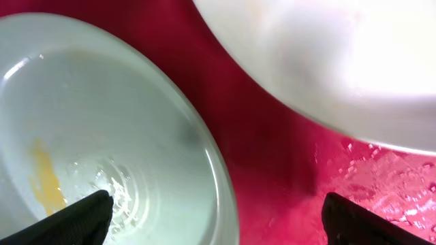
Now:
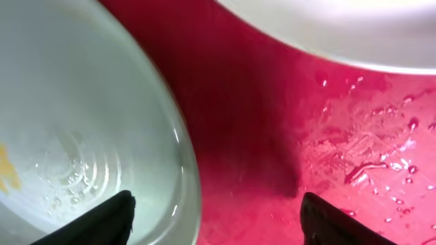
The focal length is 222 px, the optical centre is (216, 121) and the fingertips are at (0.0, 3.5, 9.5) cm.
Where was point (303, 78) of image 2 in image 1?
[330, 143]
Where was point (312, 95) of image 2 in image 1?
[338, 157]
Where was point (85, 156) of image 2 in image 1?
[128, 188]
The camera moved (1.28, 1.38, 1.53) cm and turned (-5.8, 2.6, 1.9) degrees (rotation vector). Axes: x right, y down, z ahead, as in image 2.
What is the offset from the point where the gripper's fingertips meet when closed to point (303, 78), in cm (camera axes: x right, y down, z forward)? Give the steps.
Match in image 1: (330, 143)
Lens distortion: small
Without the rotation = (330, 143) rotated by (5.8, -2.6, -1.9) degrees = (317, 117)
Disparity in y = 117 - 78 = 39 px
Pixels from centre = 117 - 121 = -4 px
Depth = (focal length * move down - pixels from centre * move ahead) / disparity = (222 * 1.38 - (-4) * 1.53) / 39 = (306.36 - (-6.12)) / 39 = 312.48 / 39 = 8.0 cm
Right of the camera = (x - centre x) * depth / focal length = (303 - 216) * 8.0 / 222 = 3.1 cm
Down from the camera = (y - centre y) * depth / focal length = (78 - 121) * 8.0 / 222 = -1.5 cm
Offset = (right, down, depth) - fingertips = (3.1, -1.5, 8.0) - (0.0, 3.5, 9.5) = (3.1, -5.0, -1.5) cm
Is that point where the fingertips would close? no
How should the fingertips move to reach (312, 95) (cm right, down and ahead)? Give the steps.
Match in image 1: (338, 157)
Lens distortion: small
Without the rotation = (338, 157) rotated by (5.8, -2.6, -1.9) degrees = (325, 130)
Disparity in y = 130 - 95 = 35 px
Pixels from centre = 130 - 121 = 9 px
Depth = (focal length * move down - pixels from centre * move ahead) / disparity = (222 * 1.38 - 9 * 1.53) / 35 = (306.36 - 13.77) / 35 = 292.59 / 35 = 8.4 cm
Right of the camera = (x - centre x) * depth / focal length = (312 - 216) * 8.4 / 222 = 3.6 cm
Down from the camera = (y - centre y) * depth / focal length = (95 - 121) * 8.4 / 222 = -1.0 cm
Offset = (right, down, depth) - fingertips = (3.6, -1.0, 8.4) - (0.0, 3.5, 9.5) = (3.6, -4.5, -1.1) cm
Is that point where the fingertips would close? no
